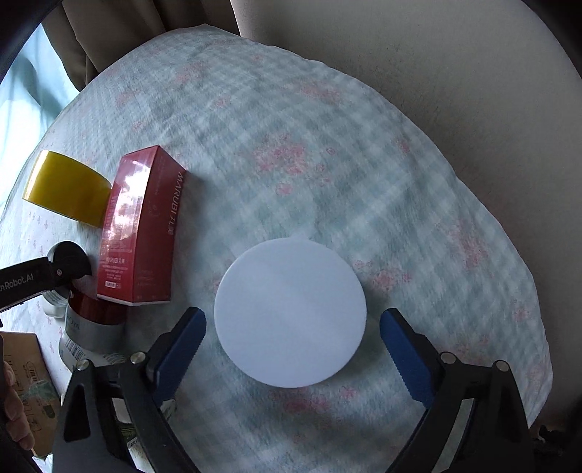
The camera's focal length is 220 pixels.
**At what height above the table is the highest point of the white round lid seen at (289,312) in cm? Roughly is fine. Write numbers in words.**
four centimetres

